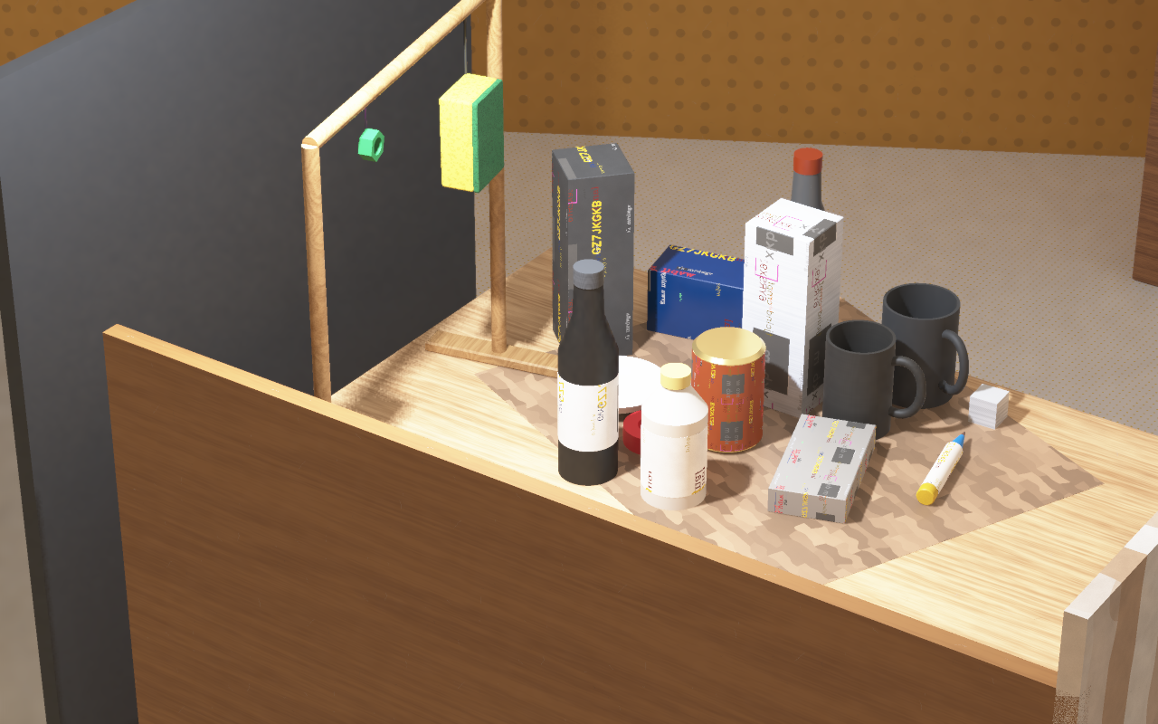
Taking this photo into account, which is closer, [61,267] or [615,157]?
[61,267]

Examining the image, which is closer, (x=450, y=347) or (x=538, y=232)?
(x=450, y=347)

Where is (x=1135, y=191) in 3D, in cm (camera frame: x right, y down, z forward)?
(104.8, -32.1, 551.4)

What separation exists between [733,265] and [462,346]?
304mm

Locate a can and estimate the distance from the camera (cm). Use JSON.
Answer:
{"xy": [730, 386], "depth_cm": 291.8}

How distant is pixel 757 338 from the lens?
294.3cm

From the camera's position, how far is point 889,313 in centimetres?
300.5

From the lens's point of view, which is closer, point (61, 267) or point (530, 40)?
point (61, 267)

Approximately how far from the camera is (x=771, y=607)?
2392 mm

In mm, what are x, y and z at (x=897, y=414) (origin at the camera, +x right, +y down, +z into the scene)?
(324, 53, 2979)

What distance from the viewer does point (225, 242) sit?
3043 millimetres

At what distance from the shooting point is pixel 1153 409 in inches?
189.97

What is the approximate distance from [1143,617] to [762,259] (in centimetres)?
75.6

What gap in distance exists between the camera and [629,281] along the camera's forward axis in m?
3.09

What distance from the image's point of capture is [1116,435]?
299.4 cm

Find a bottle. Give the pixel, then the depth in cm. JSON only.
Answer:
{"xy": [674, 442], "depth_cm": 283.2}

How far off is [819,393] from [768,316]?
0.11 metres

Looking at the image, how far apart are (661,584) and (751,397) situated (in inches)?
20.25

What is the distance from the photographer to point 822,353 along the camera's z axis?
3.02 meters
